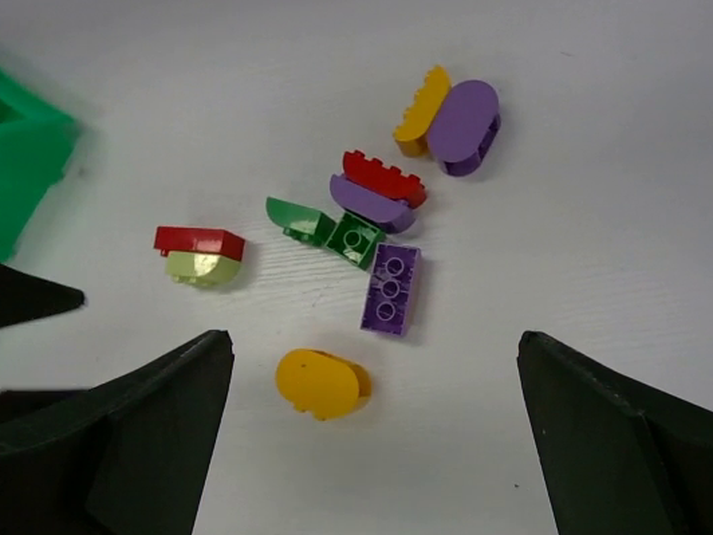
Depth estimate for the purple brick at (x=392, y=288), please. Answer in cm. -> about 38.0 cm
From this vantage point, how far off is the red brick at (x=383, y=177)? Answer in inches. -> about 14.9 in
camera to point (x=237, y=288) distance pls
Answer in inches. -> about 17.0 in
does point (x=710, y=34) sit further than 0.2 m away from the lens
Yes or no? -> yes
